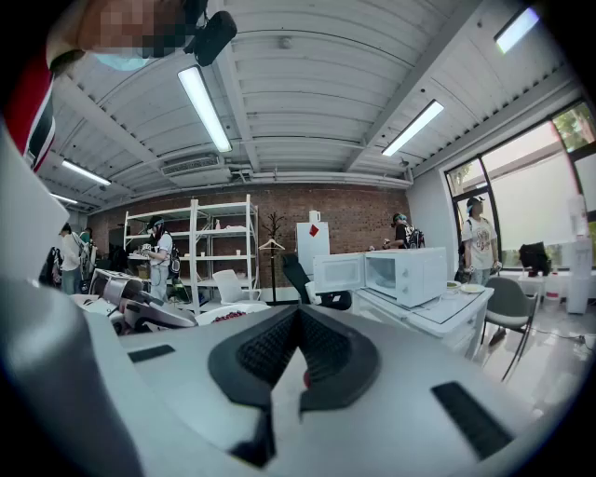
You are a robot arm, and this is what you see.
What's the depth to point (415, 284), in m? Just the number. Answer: 0.433
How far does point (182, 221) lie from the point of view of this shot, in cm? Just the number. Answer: 238.0
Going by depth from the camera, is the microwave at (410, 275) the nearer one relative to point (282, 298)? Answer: yes
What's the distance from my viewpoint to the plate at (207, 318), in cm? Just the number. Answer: 18.6
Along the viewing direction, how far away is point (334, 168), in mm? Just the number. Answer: 2745
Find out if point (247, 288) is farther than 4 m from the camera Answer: no
